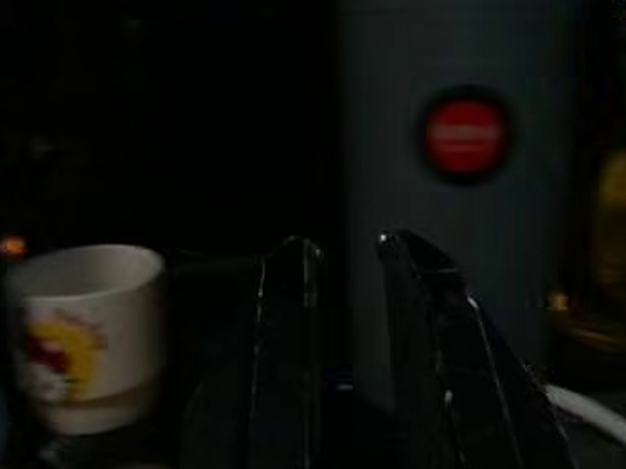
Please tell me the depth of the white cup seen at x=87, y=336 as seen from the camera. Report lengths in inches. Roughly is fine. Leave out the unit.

15

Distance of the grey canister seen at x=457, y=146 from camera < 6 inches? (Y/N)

N

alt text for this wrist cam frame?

A dim, blurry view past two dark gripper fingers, with a printed mug on the left and a tall grey object with a red badge behind.

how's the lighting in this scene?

very dark, mostly shadow

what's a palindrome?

It's a word or phrase that reads the same forwards and backwards, like 'level'.

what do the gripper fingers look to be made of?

shiny black plastic or coated metal

